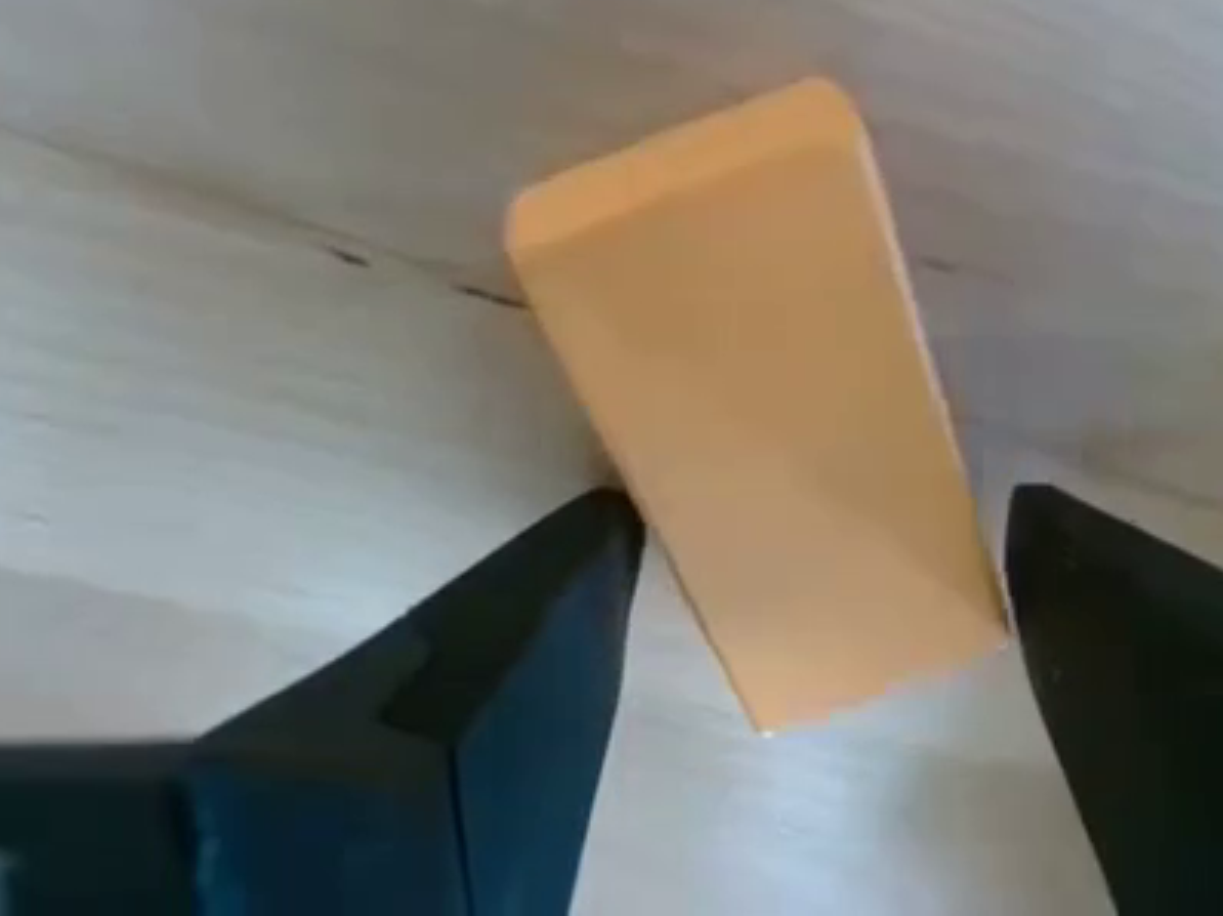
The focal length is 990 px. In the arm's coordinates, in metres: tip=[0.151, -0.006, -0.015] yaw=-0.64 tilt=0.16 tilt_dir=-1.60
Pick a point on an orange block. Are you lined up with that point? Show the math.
Orange block: pixel (739, 382)
Where the gripper would land: (830, 530)
Gap right in the image ≈ -0.012 m
Gap up in the image ≈ 0.024 m
Image right, in the arm's axes = (cos(yaw), sin(yaw)) = (cos(-0.64), sin(-0.64)) = (0.802, -0.597)
Image up, in the arm's axes = (-sin(yaw), cos(yaw)) = (0.597, 0.802)
Move = gap right × image right + gap up × image up = -0.012 × (0.802, -0.597) + 0.024 × (0.597, 0.802) = (0.005, 0.026) m
Goal = tip + move = (0.151, -0.006) + (0.005, 0.026) = (0.156, 0.020) m
Distance to move = √(0.005² + 0.026²) = 0.026 m
Lined up (within 0.02 m)? 0.026 ≥ 0.02, so no
